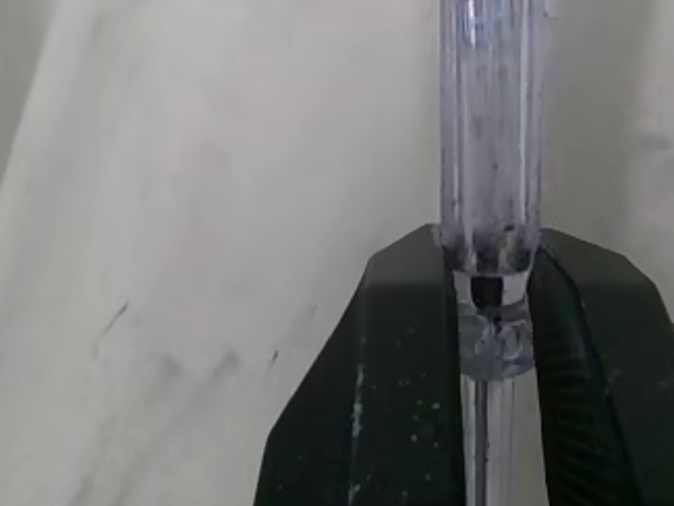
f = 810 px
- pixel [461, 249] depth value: 93 mm
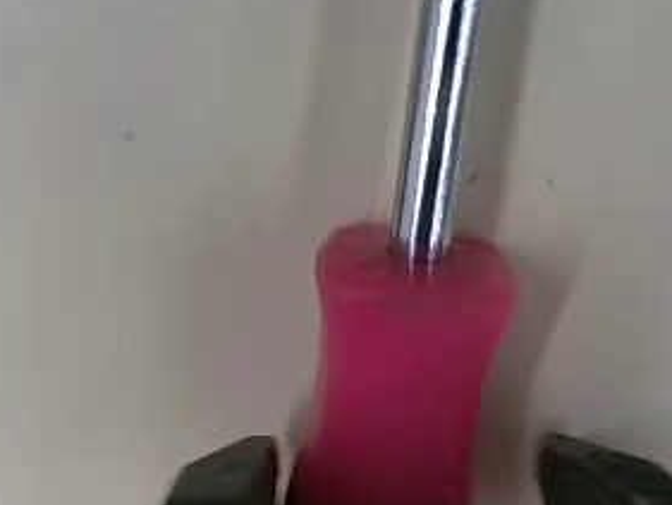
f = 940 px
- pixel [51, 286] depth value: 105 mm
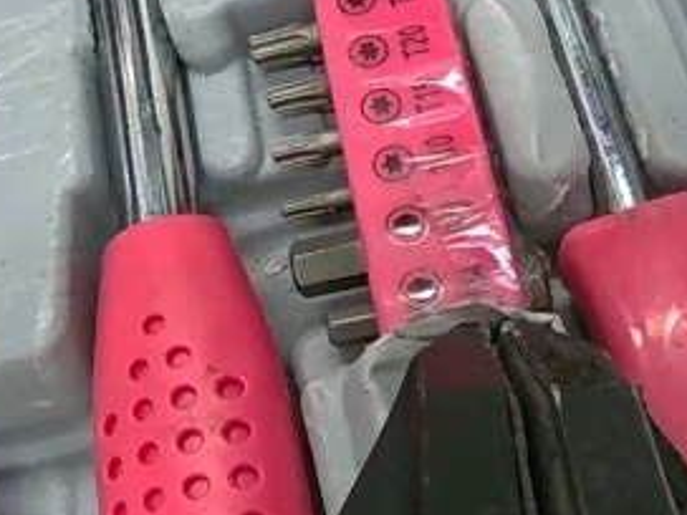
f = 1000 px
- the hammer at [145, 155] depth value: 124 mm
